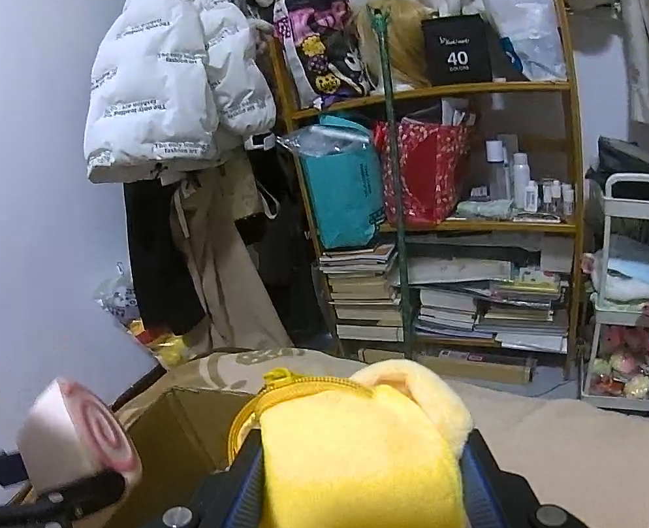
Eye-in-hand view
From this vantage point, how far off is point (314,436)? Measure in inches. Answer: 3.9 inches.
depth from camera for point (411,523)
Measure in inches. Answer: 3.4 inches.
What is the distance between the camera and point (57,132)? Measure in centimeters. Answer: 100.7 centimeters.
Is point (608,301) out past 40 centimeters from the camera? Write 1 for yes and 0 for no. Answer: 1
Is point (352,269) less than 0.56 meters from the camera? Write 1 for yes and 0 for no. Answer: 0
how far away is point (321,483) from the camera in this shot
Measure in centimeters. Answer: 8.9 centimeters.
